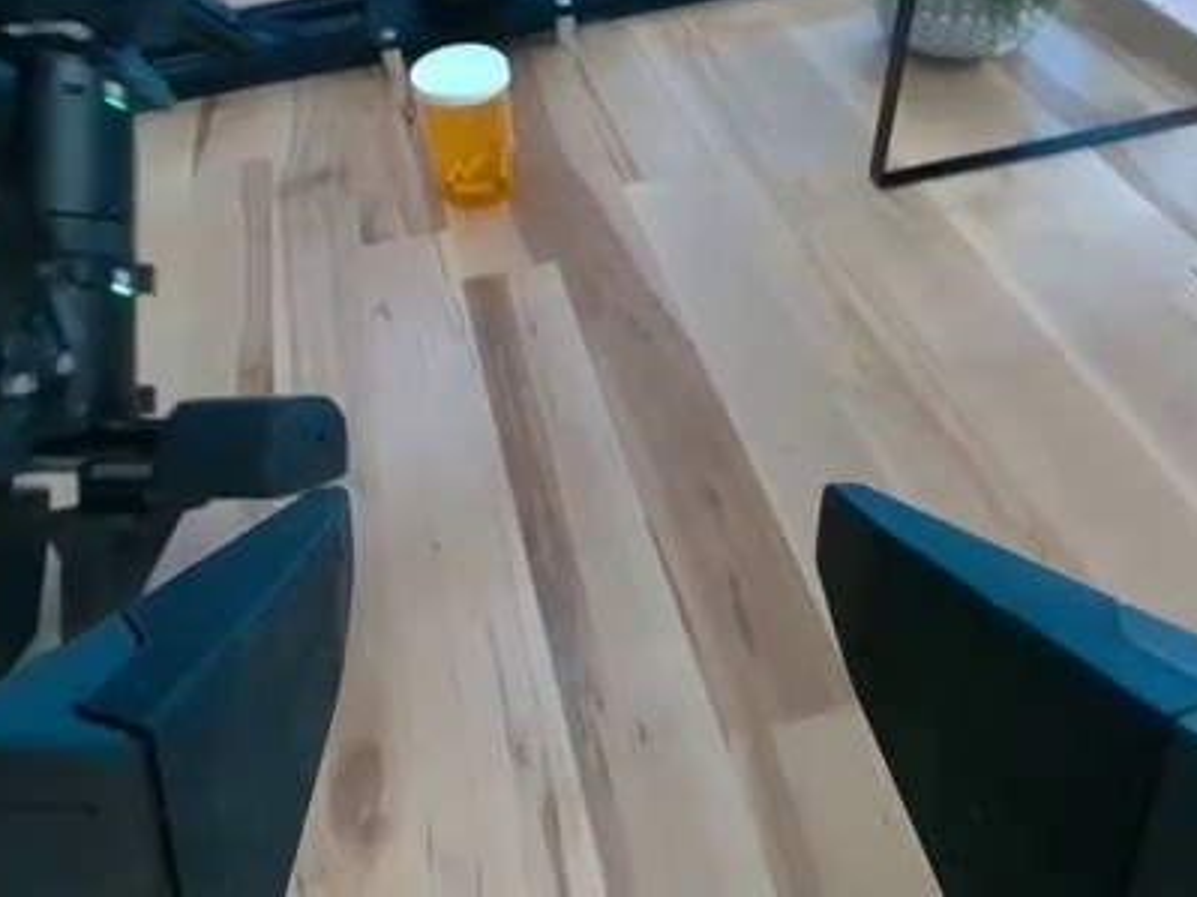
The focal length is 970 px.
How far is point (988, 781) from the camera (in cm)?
7.5
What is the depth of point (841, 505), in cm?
10.0
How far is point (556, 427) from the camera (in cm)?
37.8
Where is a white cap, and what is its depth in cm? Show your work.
Location: (460, 76)
Opposite edges: (409, 75), (508, 75)
Span in pixels = 508 - 409 = 99 px
Physical span ~ 4.6 cm
Distance from the camera = focal length * physical span / span in pixels = 970 * 4.6 / 99 = 45.1 cm
